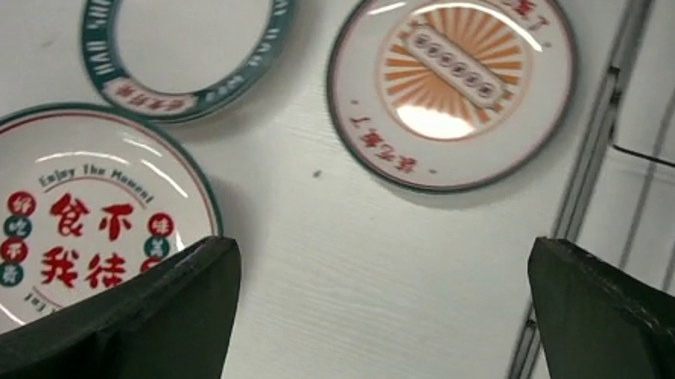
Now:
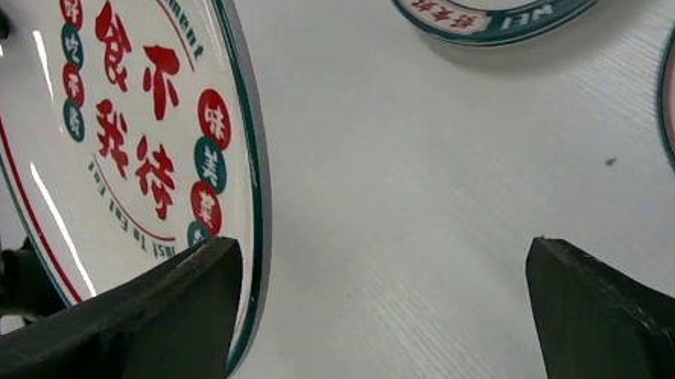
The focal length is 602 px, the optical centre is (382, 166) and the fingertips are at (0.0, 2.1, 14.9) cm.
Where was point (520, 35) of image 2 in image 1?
[222, 101]
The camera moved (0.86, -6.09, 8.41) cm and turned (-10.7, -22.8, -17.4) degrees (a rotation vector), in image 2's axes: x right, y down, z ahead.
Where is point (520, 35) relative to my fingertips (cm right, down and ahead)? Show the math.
In image 1: (222, 101)
Lens distortion: small
Corrected for the turn = (222, 101) rotated by (10.7, 22.8, 17.4) degrees = (506, -24)
Parallax in y = -24 - 35 = -59 px
Pixels from centre = -24 - 166 = -190 px
Depth = (focal length · move down - pixels from centre · move ahead) / parallax = (602 · (-6.09) - (-190) · 8.41) / (-59) = (-3666.18 - (-1597.9)) / (-59) = -2068.28 / (-59) = 35.1 cm
Right of the camera = (x - centre x) · depth / focal length = (520 - 382) · 35.1 / 602 = 8.0 cm
Down from the camera = (y - centre y) · depth / focal length = (35 - 166) · 35.1 / 602 = -7.6 cm
From the fingertips = (right, down, depth) - fingertips = (8.0, -7.6, 35.1) - (0.0, 2.1, 14.9) = (8.0, -9.7, 20.2) cm
If I closed now, would that point be between the fingertips? no
